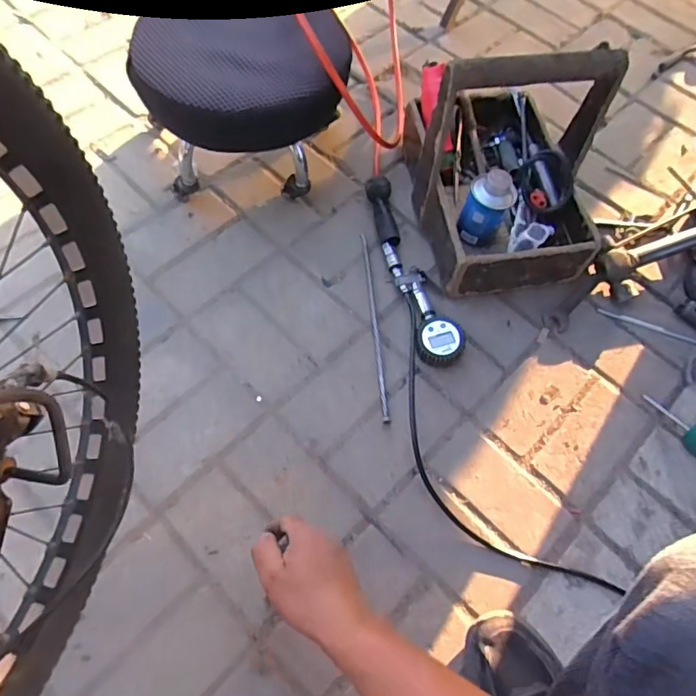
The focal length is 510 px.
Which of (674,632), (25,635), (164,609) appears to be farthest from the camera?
(164,609)

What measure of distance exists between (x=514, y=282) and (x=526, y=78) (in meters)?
0.28

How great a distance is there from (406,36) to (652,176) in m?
0.57

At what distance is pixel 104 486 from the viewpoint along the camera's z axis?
0.50 m

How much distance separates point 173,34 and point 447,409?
2.186ft

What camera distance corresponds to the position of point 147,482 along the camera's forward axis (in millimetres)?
661

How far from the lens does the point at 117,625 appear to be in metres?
0.59

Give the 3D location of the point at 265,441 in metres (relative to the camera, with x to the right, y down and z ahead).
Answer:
(-0.114, 0.128, 0.698)

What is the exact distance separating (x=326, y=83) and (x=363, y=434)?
495 mm

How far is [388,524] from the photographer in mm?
662

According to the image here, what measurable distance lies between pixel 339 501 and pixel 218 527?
0.517 feet

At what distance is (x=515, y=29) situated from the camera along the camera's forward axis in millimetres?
1103

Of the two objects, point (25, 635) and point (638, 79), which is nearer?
point (25, 635)

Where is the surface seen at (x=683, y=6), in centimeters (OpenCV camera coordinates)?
(74.3, -75.4, 112.3)

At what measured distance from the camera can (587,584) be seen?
0.64 metres

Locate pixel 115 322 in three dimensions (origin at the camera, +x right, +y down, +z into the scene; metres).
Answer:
(-0.222, -0.025, 0.485)

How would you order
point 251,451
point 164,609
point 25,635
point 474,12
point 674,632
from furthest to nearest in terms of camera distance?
point 474,12 → point 251,451 → point 164,609 → point 25,635 → point 674,632

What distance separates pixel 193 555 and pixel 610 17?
4.409ft

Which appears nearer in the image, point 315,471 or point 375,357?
point 315,471

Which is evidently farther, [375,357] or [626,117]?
[626,117]

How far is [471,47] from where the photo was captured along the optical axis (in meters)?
1.06

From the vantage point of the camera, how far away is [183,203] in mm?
855

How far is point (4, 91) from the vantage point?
1.057 feet
